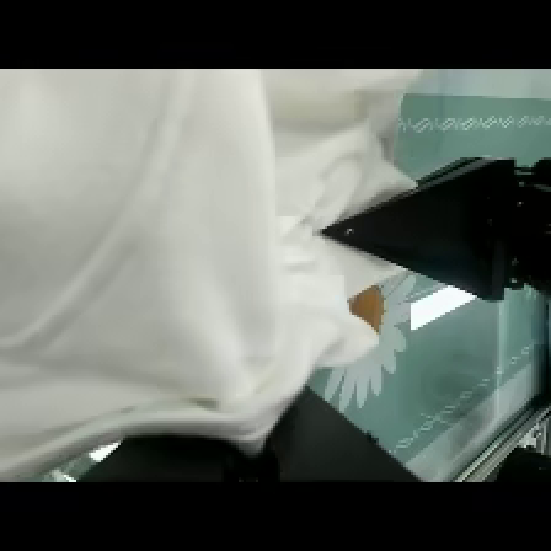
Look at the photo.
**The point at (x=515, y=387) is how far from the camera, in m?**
0.596

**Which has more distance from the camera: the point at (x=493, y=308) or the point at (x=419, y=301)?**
point at (x=493, y=308)

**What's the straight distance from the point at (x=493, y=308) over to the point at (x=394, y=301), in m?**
0.170

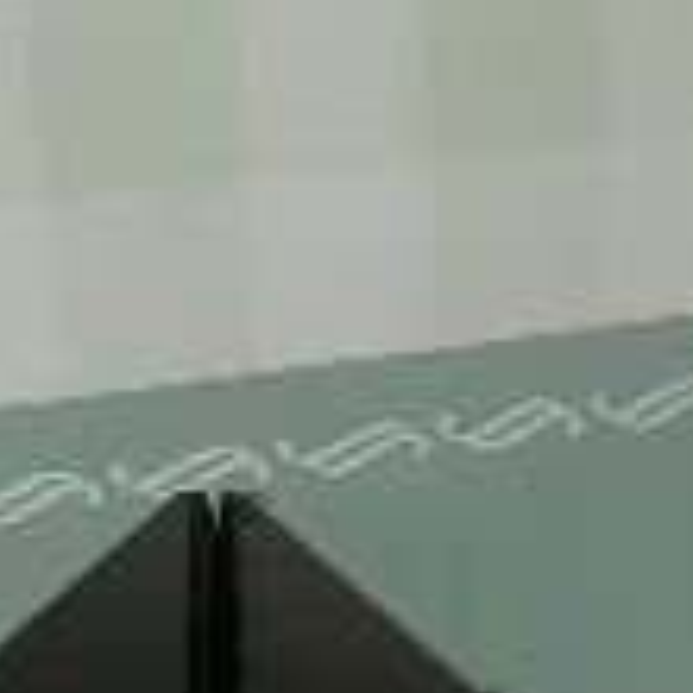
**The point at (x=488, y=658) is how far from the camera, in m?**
0.331

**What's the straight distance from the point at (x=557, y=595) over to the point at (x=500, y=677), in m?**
0.022

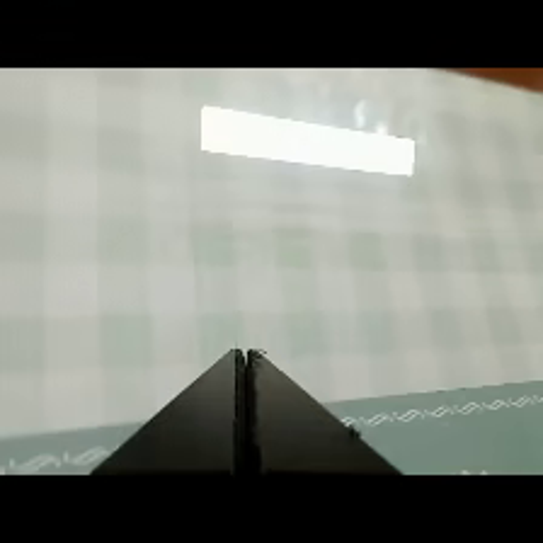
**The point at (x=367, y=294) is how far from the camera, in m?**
0.541

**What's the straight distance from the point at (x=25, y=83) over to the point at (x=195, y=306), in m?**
0.228

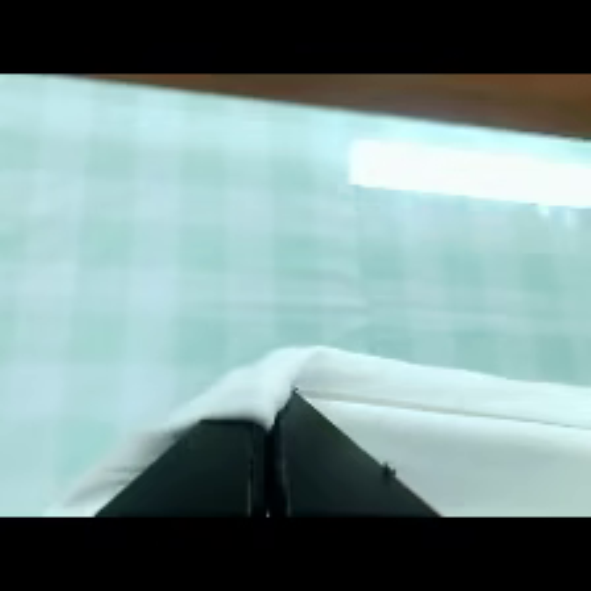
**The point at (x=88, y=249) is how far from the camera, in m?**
0.500

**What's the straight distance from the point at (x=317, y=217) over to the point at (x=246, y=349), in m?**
0.144

